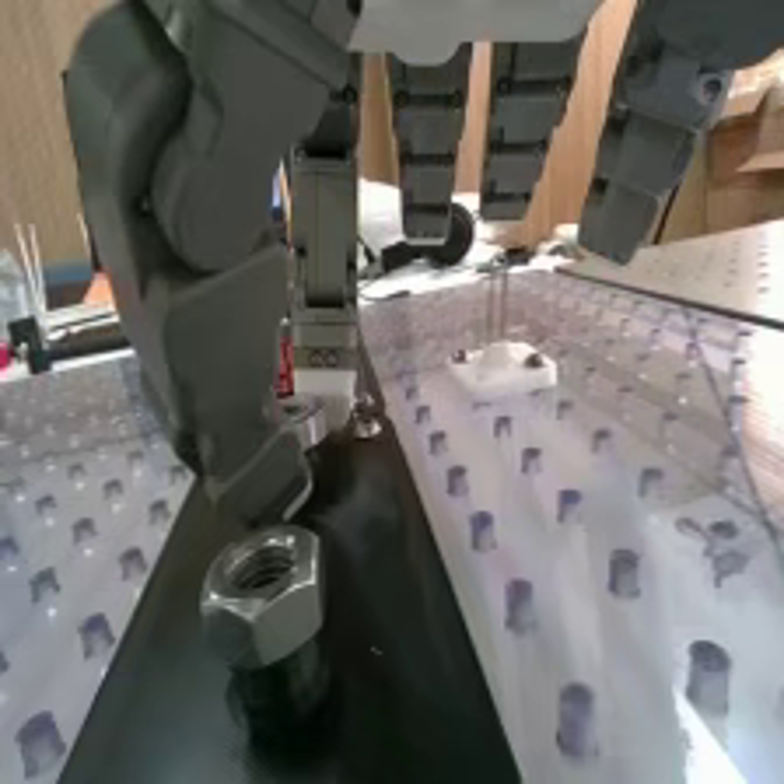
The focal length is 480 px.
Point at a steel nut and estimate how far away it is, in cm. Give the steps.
Position in the image: (264, 593)
Endpoints: (204, 596), (320, 596)
Span in pixels = 320 - 204 = 116 px
Actual span ~ 1.8 cm
Distance = focal length * actual span / span in pixels = 480 * 1.8 / 116 = 7.4 cm
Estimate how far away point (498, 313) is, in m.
0.315
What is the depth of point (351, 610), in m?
0.095
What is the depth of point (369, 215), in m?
1.056
